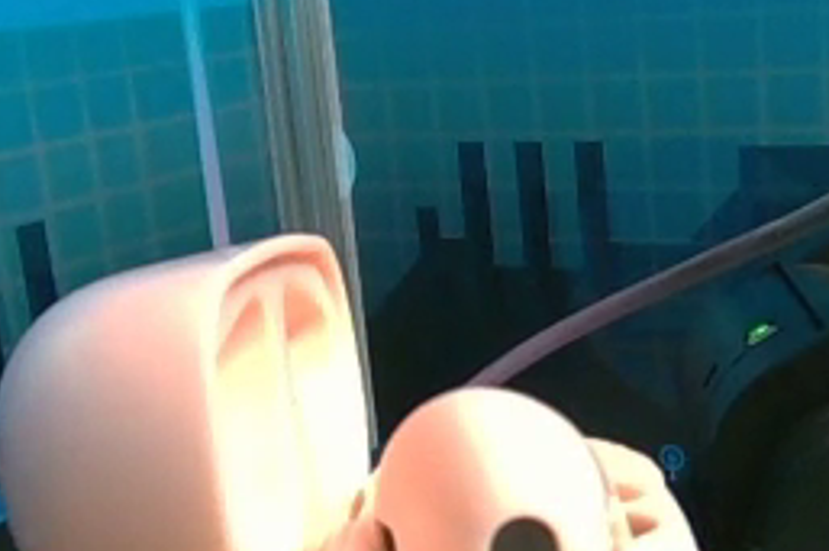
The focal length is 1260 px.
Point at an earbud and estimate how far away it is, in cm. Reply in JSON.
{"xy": [491, 494], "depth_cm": 6.3}
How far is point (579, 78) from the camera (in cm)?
79.1
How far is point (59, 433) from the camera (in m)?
0.07
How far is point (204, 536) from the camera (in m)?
0.07
